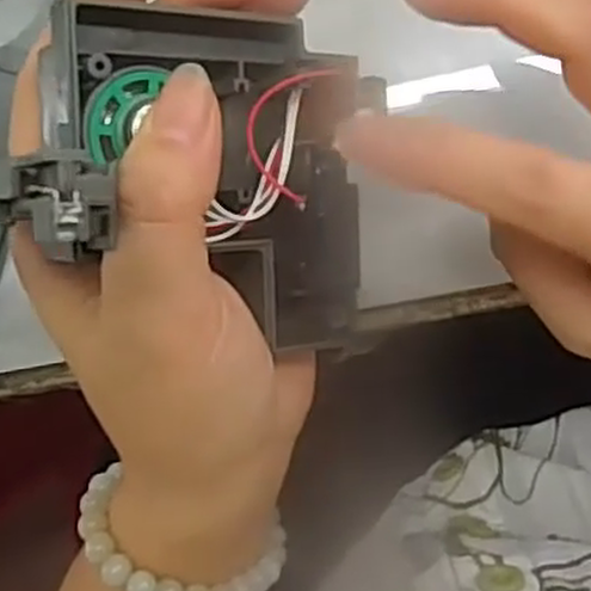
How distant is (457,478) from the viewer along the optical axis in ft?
1.09

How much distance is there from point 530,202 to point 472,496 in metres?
0.16

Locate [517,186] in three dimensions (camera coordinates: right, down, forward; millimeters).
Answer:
(47, -23, 183)

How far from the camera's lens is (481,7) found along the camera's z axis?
0.18 metres

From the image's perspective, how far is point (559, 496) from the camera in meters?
0.31

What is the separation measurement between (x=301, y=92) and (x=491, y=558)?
14.1cm

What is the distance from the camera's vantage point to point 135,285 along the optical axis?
7.32 inches

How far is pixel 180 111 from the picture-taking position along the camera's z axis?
183 millimetres

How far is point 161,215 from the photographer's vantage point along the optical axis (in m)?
0.18

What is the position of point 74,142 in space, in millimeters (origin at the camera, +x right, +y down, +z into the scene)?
(-46, -32, 186)

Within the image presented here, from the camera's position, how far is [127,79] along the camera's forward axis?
0.625 ft

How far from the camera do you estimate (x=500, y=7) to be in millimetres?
184

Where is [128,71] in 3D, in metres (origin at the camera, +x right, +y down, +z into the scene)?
(-0.037, -0.049, 0.190)

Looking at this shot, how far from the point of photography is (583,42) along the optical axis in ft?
0.59
